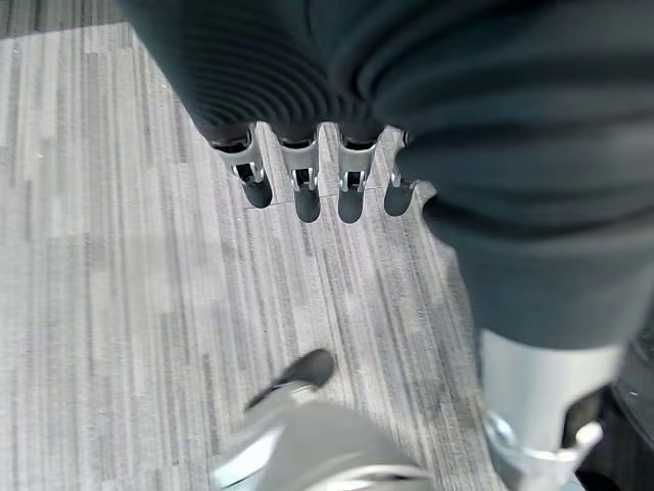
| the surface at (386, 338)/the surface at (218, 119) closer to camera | The surface at (218, 119) |
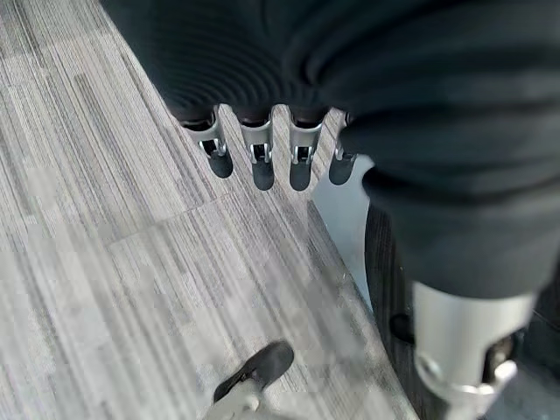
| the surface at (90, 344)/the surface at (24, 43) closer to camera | The surface at (90, 344) |
